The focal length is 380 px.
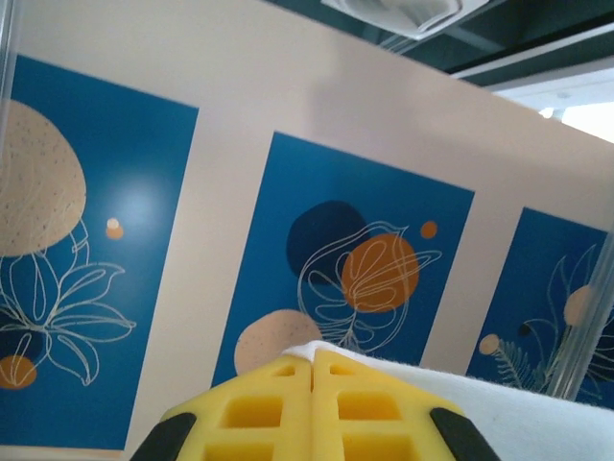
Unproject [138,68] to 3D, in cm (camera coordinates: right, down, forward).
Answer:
(-25.0, -23.9, 55.4)

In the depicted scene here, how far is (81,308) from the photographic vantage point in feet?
1.978

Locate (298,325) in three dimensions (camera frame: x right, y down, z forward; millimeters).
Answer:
(-16, 177, 702)

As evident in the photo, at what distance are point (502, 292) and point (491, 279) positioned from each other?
1.69 inches

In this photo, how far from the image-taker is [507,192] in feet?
2.486

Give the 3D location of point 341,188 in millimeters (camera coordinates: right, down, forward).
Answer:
(59, -73, 669)

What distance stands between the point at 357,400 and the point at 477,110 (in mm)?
752

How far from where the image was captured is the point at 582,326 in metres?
0.863

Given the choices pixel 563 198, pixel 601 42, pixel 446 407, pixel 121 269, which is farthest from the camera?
pixel 601 42

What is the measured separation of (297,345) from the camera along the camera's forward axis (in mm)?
710

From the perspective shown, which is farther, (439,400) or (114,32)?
(114,32)

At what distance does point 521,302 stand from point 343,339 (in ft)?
1.356

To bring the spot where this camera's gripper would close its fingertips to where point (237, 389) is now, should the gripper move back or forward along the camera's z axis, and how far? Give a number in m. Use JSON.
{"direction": "back", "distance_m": 0.022}

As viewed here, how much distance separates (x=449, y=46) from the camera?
12.245ft

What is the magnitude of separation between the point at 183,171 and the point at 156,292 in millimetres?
206

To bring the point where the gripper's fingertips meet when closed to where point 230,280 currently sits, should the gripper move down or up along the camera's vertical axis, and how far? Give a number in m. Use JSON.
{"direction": "down", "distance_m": 0.053}

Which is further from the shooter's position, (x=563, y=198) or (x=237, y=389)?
(x=563, y=198)

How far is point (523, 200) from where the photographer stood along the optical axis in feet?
2.530

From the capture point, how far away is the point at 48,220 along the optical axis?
1.854 ft

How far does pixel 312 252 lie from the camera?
0.679 m

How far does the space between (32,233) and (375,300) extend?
587 millimetres

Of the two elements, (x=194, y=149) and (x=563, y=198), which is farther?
(x=563, y=198)

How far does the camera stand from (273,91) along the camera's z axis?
0.609 metres

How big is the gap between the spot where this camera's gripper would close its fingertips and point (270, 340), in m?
0.628

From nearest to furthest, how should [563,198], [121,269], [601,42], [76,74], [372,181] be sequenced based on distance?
[76,74]
[121,269]
[372,181]
[563,198]
[601,42]

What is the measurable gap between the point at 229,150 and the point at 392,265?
0.368 meters

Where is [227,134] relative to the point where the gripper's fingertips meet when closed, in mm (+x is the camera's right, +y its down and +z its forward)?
(-129, -187, 511)
